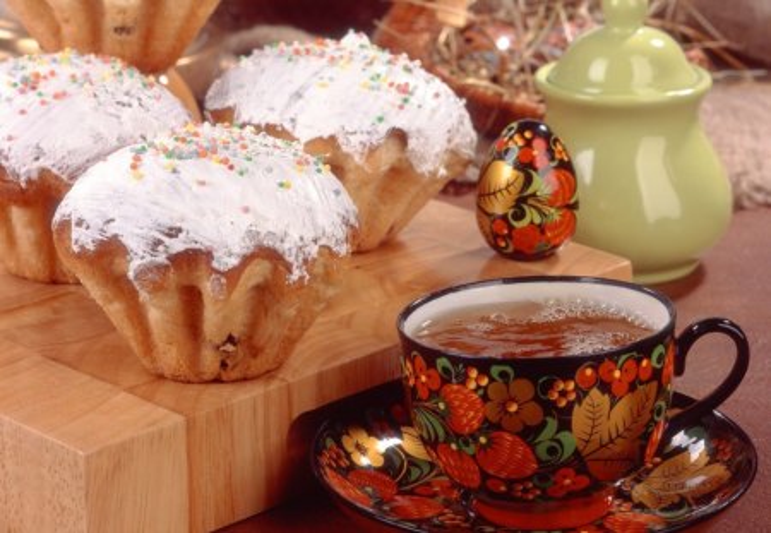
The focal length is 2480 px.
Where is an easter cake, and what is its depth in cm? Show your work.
Position in the image: (208, 247)
Edge pixels: (57, 244), (348, 251)
Apparent size = sqrt((348 - 57)**2 + (251 - 244)**2) = 291 px
Actual size ~ 10.7 cm
Depth = focal length * actual size / apparent size = 2480 * 10.7 / 291 = 91.2 cm
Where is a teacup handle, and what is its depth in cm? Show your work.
Position in the image: (727, 381)
Edge pixels: (694, 422), (723, 319)
Apparent size = sqrt((723 - 694)**2 + (422 - 319)**2) = 107 px
Actual size ~ 3.8 cm
Depth = focal length * actual size / apparent size = 2480 * 3.8 / 107 = 88.1 cm
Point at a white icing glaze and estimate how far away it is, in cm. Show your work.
Position in the image: (211, 199)
Edge pixels: (64, 199), (352, 203)
Apparent size = sqrt((352 - 64)**2 + (203 - 199)**2) = 288 px
Actual size ~ 10.5 cm
Depth = focal length * actual size / apparent size = 2480 * 10.5 / 288 = 90.4 cm
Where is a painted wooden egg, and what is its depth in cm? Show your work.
Position in the image: (526, 192)
Edge pixels: (525, 259), (530, 120)
Apparent size = sqrt((530 - 525)**2 + (259 - 120)**2) = 139 px
Actual size ~ 5.8 cm
Depth = focal length * actual size / apparent size = 2480 * 5.8 / 139 = 103.5 cm
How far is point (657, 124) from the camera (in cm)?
111.1
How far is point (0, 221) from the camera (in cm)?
101.9
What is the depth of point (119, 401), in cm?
88.8
